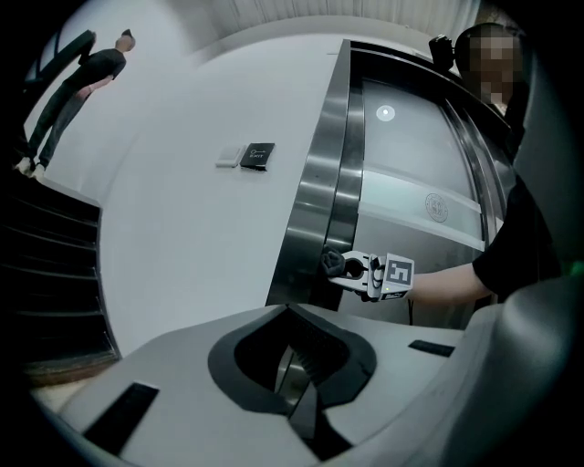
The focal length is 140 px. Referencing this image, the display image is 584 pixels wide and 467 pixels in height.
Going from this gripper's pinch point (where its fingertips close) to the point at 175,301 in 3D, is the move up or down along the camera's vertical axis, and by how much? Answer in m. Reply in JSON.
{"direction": "down", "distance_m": 0.154}

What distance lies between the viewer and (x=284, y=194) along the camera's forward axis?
32.0cm

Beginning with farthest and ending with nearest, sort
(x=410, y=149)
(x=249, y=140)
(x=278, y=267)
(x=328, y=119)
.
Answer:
1. (x=410, y=149)
2. (x=249, y=140)
3. (x=328, y=119)
4. (x=278, y=267)

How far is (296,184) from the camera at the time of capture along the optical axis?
12.57 inches

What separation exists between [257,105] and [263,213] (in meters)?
0.489

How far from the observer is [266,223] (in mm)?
311

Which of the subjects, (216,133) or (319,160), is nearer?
(319,160)

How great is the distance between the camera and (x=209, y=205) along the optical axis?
1.172 ft

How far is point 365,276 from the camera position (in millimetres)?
278

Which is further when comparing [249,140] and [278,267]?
[249,140]

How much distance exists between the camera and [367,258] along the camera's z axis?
11.87 inches

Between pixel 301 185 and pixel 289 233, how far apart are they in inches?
4.08

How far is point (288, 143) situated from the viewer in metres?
0.354

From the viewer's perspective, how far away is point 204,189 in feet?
1.232

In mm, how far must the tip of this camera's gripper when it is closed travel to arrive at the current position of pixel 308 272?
133

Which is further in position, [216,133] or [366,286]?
[216,133]

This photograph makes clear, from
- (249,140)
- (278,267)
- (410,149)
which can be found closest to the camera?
(278,267)

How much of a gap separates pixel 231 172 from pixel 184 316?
0.438 metres

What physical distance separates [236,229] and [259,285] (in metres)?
0.143

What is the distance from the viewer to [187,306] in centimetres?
29.9

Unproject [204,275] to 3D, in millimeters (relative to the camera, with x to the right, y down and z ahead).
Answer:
(-224, 113, 313)

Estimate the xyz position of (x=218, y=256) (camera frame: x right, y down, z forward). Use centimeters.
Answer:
(-18.2, 6.4, 31.6)

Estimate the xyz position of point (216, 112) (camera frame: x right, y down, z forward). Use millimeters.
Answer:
(-349, -553, 476)

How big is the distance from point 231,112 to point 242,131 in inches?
7.41

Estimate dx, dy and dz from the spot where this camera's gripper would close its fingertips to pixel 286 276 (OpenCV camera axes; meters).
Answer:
(-0.017, 0.031, 0.136)

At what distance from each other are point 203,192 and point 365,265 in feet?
1.614

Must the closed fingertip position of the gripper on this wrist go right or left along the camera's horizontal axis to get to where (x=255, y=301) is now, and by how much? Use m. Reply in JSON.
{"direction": "left", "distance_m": 0.087}
